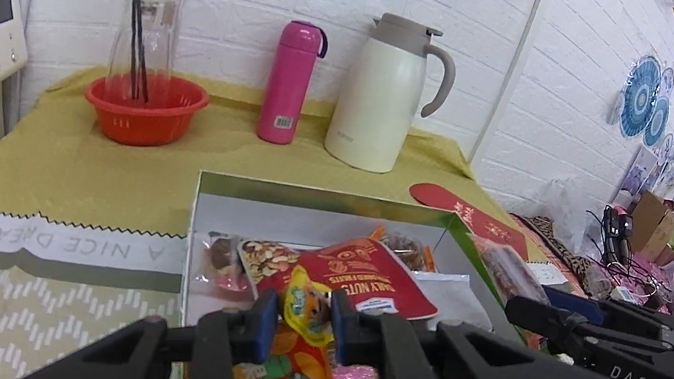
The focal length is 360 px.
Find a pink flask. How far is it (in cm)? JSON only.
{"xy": [290, 82], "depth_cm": 52.7}
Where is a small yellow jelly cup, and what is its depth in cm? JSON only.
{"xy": [307, 306], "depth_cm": 15.2}
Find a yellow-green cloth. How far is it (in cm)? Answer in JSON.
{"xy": [42, 178], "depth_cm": 31.3}
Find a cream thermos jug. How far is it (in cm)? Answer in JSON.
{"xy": [384, 96], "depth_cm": 53.5}
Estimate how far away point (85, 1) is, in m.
0.422
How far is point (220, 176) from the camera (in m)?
0.303
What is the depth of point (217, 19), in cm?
51.0
